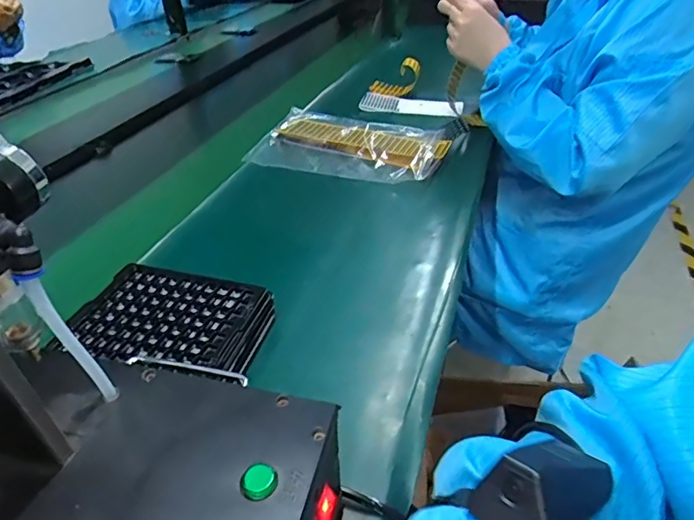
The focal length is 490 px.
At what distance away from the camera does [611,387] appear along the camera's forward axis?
11.55 inches

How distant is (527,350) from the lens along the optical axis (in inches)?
39.68

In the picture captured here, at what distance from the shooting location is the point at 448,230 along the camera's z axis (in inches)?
23.45

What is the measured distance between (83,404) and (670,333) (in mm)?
1692

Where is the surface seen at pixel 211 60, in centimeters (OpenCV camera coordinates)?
(-51.1, -75.3, 186.7)

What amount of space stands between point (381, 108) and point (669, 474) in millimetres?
826

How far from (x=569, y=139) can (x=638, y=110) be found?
0.093 metres

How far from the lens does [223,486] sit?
0.243 m

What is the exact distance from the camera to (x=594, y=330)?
1519mm

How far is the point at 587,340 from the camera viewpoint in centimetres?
153.5

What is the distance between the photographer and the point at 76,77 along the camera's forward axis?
1.312m

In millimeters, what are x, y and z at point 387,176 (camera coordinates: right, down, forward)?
(59, -121, 719)

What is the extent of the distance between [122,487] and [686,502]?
282 millimetres

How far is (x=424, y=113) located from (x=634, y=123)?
1.282 ft

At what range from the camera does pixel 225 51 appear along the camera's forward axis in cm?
190.7

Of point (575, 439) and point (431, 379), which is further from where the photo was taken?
point (431, 379)

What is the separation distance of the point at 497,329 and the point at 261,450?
0.798 meters

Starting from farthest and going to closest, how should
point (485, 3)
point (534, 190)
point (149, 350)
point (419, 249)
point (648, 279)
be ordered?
point (648, 279) > point (534, 190) > point (485, 3) > point (419, 249) > point (149, 350)

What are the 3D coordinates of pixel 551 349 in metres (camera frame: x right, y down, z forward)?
(0.416, 0.182, 1.001)

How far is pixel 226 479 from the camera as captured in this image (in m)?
0.246

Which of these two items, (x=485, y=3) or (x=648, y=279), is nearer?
(x=485, y=3)

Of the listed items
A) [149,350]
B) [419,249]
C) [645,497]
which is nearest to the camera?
[645,497]

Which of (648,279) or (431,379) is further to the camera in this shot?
(648,279)
